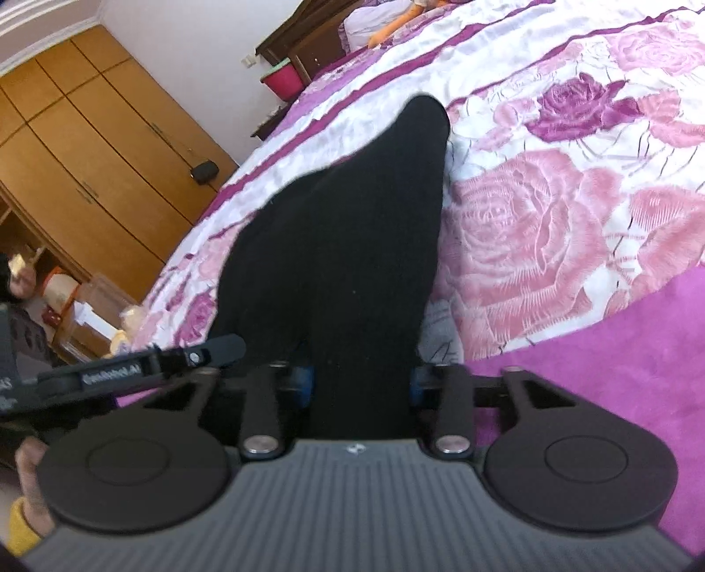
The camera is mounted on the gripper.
If I'm looking through this camera, how far away is point (554, 261) in m? Roughly 0.128m.
Need depth of point (473, 343) from the camera. (in m) Roughly 0.136m.
Report the depth value at point (182, 192). (in m) Roughly 2.160m.
